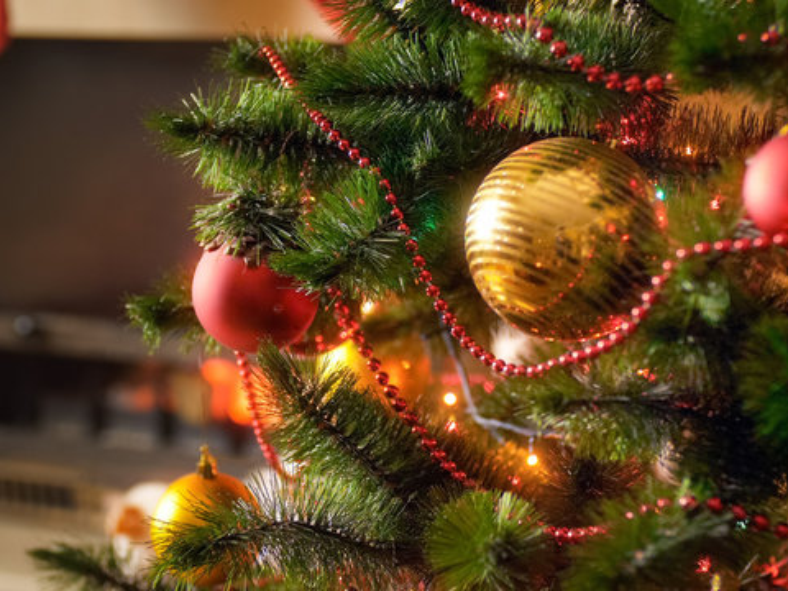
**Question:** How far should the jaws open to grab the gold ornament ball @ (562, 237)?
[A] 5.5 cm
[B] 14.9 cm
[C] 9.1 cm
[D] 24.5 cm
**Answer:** C

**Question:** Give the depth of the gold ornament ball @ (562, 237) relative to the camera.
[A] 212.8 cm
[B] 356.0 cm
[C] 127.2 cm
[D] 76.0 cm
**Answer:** D

